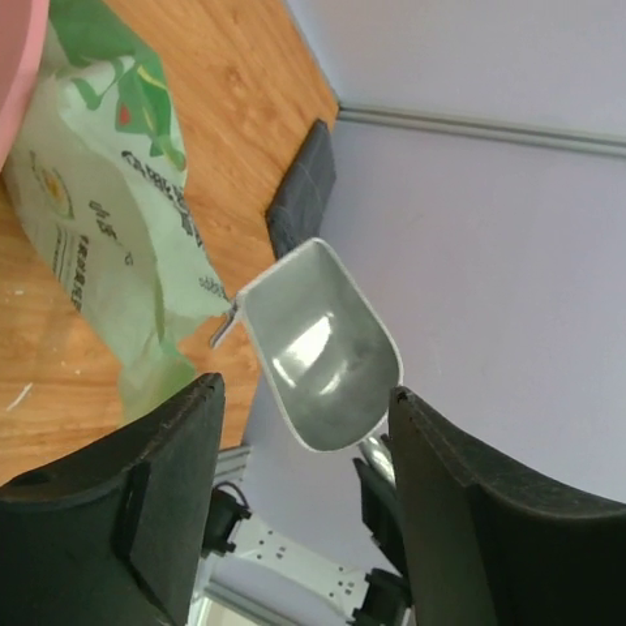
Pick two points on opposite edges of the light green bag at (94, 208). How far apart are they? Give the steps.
True size ≈ 12.9 cm
Endpoints: (24, 229), (182, 183)
Size in the image = √((182 − 24)² + (229 − 183)²) = 165 px
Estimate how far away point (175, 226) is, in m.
0.378
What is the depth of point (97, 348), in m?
0.582
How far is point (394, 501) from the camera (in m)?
0.350
